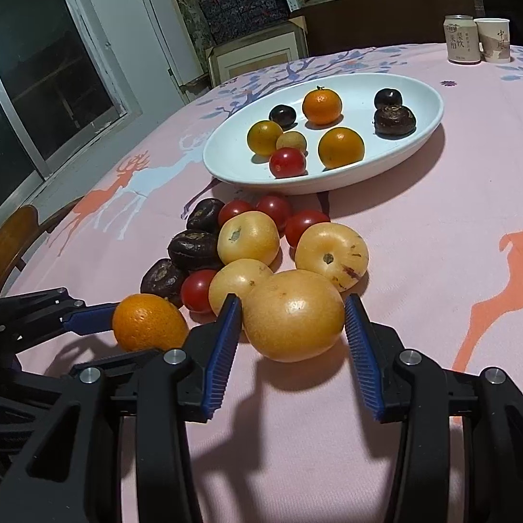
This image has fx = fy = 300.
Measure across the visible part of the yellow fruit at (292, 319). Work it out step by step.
Actual size: about 4.0 cm
Endpoints: (290, 269), (295, 362)
Size in pixels = sqrt((295 - 290)^2 + (362 - 269)^2) = 93 px
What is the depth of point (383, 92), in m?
0.290
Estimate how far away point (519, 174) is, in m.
0.187
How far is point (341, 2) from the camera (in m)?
1.078
